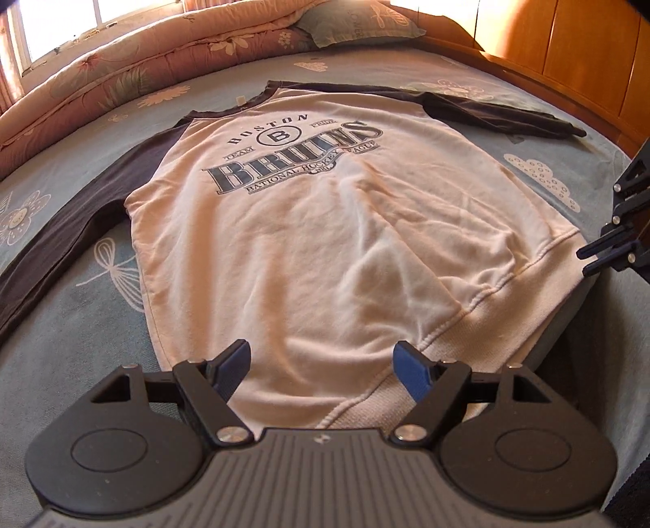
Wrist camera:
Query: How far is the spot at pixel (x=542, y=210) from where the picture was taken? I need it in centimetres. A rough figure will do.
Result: Around 26 centimetres.
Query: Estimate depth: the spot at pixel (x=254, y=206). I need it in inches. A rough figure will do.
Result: Around 11 inches.
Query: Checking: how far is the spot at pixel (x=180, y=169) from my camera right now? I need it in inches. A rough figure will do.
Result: Around 13 inches.
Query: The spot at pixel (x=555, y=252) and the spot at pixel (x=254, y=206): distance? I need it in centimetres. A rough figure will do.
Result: Around 30 centimetres.
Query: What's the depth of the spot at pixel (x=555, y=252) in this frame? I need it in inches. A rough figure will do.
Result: Around 9 inches.
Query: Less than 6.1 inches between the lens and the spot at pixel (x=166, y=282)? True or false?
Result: False.
